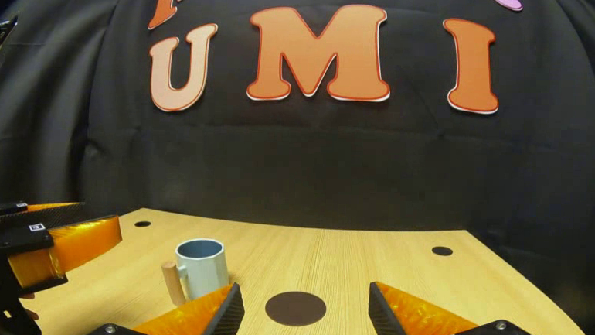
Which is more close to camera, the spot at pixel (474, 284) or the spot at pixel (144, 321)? the spot at pixel (144, 321)
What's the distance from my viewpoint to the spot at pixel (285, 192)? 26.4 inches
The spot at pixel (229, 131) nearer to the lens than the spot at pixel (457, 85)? no
